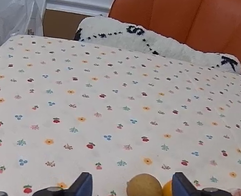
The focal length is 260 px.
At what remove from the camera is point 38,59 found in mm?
344

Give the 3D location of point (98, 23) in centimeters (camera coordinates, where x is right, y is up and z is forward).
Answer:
(-6.3, 21.2, 71.3)

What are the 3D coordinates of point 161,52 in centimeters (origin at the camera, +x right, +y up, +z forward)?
(10.8, 12.2, 68.4)

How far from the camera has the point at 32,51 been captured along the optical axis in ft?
1.181

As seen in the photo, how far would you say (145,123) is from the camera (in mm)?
274

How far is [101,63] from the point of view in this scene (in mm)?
374

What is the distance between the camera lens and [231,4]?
0.700 m

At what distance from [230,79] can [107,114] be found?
0.281 m

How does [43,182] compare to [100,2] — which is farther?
[100,2]

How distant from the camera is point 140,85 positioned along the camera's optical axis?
34.2 centimetres

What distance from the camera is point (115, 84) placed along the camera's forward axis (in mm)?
329

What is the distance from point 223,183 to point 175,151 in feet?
0.183

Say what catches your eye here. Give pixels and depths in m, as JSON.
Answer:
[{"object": "brownish-yellow fruit", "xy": [144, 192], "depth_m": 0.173}]

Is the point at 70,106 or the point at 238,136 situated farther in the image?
the point at 238,136

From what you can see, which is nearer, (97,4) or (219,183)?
(219,183)

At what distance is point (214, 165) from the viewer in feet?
0.782

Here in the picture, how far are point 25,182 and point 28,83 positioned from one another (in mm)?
142

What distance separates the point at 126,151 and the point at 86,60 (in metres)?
0.182
